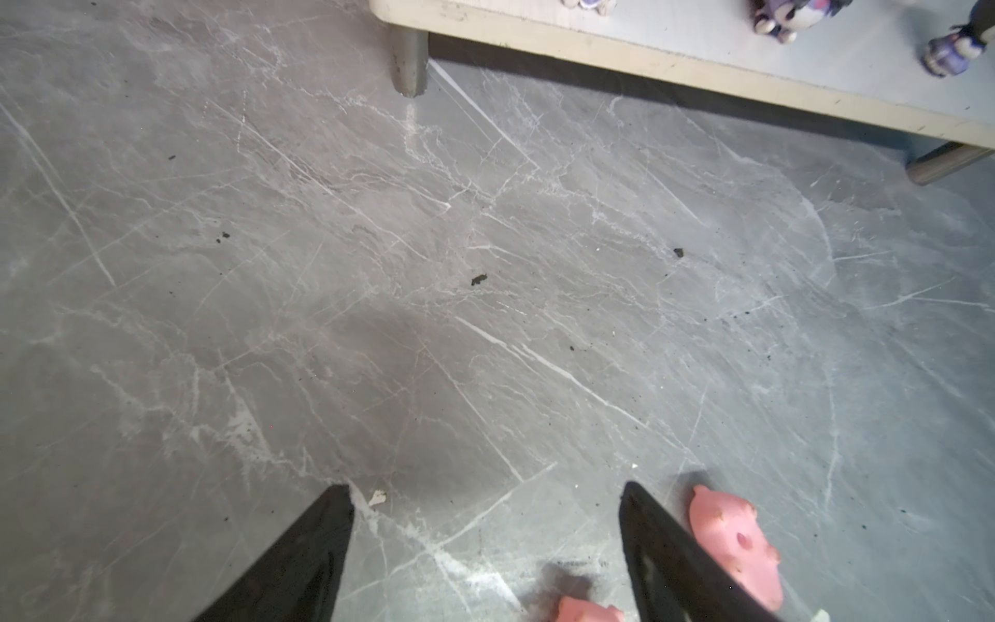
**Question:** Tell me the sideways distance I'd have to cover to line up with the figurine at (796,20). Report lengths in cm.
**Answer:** Right: 18.3 centimeters

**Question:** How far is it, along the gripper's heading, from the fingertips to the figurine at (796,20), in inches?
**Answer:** 7.3 inches

